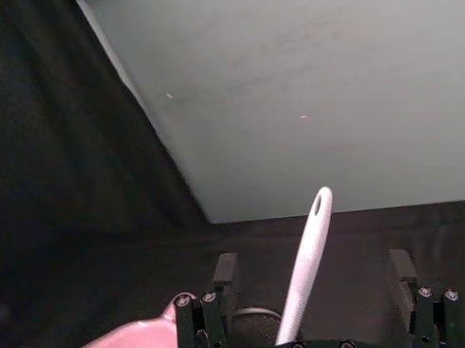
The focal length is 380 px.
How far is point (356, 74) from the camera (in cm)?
71.7
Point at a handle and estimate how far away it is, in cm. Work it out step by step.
Location: (319, 219)
Edges: (295, 264), (317, 270)
Size in the image = √((317 - 295)² + (270 - 264)²) = 23 px
Actual size ≈ 1.2 cm
Distance = focal length × actual size / size in the image = 380 × 1.2 / 23 = 19.8 cm
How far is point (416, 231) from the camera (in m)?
0.39
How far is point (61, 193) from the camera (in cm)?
88.3
